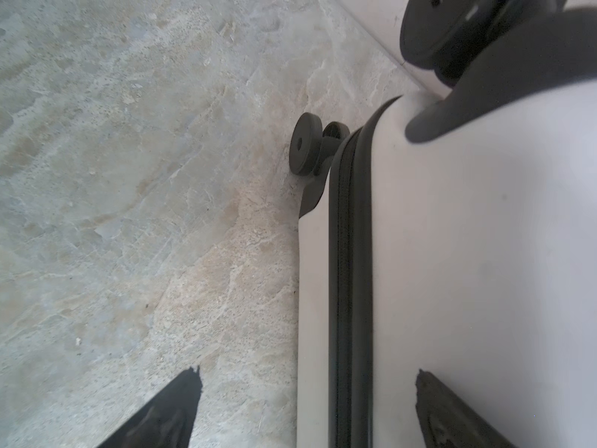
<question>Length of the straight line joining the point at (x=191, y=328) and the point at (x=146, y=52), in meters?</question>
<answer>0.241 meters</answer>
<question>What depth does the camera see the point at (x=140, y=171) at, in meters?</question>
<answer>0.224 meters</answer>
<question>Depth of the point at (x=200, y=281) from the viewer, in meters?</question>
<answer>0.224 meters</answer>
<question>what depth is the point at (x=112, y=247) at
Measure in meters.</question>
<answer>0.204 meters</answer>
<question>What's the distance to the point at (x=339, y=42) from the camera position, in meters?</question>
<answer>0.355 meters</answer>
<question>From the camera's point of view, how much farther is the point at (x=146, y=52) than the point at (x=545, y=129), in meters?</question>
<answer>0.172 meters</answer>
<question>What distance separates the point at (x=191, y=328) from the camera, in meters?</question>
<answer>0.213 meters</answer>
